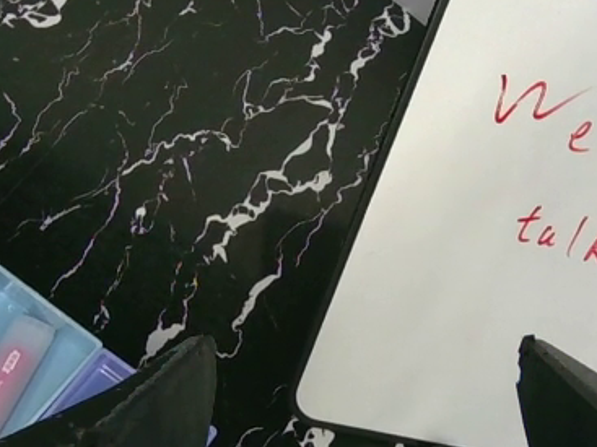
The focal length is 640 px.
Q1. Distance of the point at (65, 99) from camera < 30 cm? True or false?
A1. false

Q2. Which one is less deep in the scene, the point at (470, 259) or the point at (165, 25)? Reply in plain English.
A2. the point at (470, 259)

Q3. I'd like the distance from the camera to the point at (169, 304). Reply in plain English.
A3. The depth is 42.1 cm.

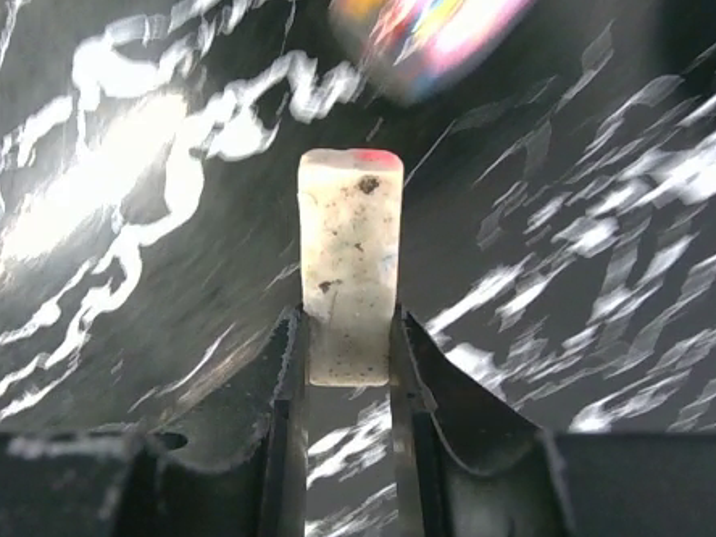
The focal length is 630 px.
Q4. Distance of the point at (482, 420) from camera < 6 cm? True or false?
A4. false

Q5. I'd like the distance from the camera to the point at (42, 141). Reply in plain English.
A5. The depth is 21.3 cm.

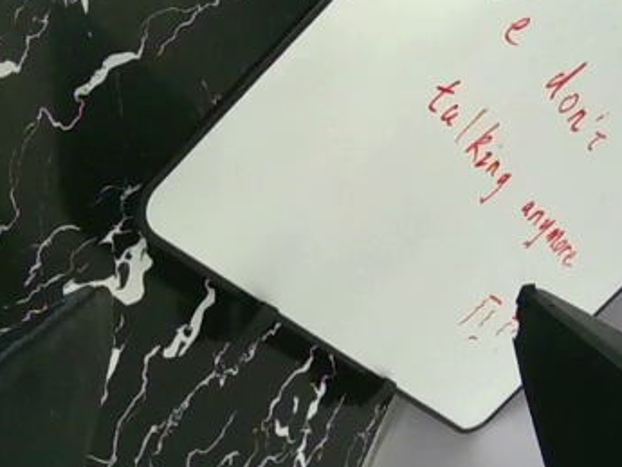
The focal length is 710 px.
Q6. Distance of the point at (392, 392) from camera < 20 cm? True or false?
A6. false

Q7. I'd like the distance from the camera to the point at (453, 316). Reply in plain English.
A7. The depth is 52.2 cm.

